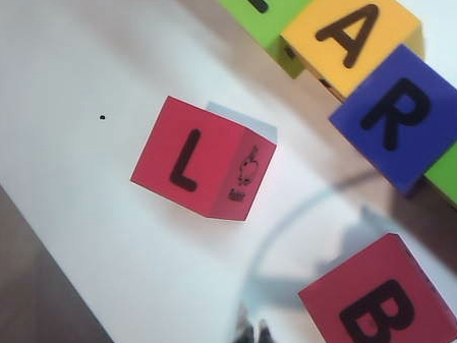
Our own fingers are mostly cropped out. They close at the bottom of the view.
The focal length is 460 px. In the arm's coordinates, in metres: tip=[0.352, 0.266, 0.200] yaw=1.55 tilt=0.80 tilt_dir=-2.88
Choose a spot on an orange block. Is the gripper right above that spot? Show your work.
Orange block: at (354, 23)
Where the gripper would land: (351, 297)
Offset right in the image ≈ 0.003 m
Offset up in the image ≈ 0.129 m
Image right, in the arm's axes = (cos(yaw), sin(yaw)) = (cos(1.55), sin(1.55)) = (0.021, 1.000)
Image up, in the arm's axes = (-sin(yaw), cos(yaw)) = (-1.000, 0.021)
Move = offset right × image right + offset up × image up = 0.003 × (0.021, 1.000) + 0.129 × (-1.000, 0.021) = (-0.129, 0.006) m
Target = tip + move = (0.352, 0.266) + (-0.129, 0.006) = (0.223, 0.272) m
Length of the move = √((-0.129)² + 0.006²) = 0.129 m
Lined up (within 0.02 m)? 0.129 ≥ 0.02, so no
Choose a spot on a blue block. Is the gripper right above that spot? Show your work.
Blue block: at (404, 115)
Where the gripper would land: (351, 297)
Offset right in the image ≈ 0.025 m
Offset up in the image ≈ 0.082 m
Image right, in the arm's axes = (cos(yaw), sin(yaw)) = (cos(1.55), sin(1.55)) = (0.021, 1.000)
Image up, in the arm's axes = (-sin(yaw), cos(yaw)) = (-1.000, 0.021)
Move = offset right × image right + offset up × image up = 0.025 × (0.021, 1.000) + 0.082 × (-1.000, 0.021) = (-0.081, 0.027) m
Target = tip + move = (0.352, 0.266) + (-0.081, 0.027) = (0.271, 0.293) m
Length of the move = √((-0.081)² + 0.027²) = 0.085 m
Lined up (within 0.02 m)? 0.085 ≥ 0.02, so no
